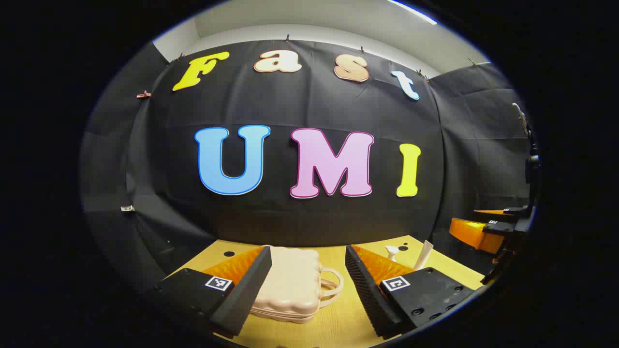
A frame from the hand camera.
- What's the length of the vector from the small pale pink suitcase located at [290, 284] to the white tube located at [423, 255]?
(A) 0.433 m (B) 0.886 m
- A
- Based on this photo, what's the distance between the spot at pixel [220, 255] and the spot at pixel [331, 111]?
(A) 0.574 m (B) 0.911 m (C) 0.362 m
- B
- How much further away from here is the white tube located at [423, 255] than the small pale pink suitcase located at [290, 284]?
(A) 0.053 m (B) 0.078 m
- A
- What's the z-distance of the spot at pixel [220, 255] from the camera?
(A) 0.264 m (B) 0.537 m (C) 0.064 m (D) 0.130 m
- B
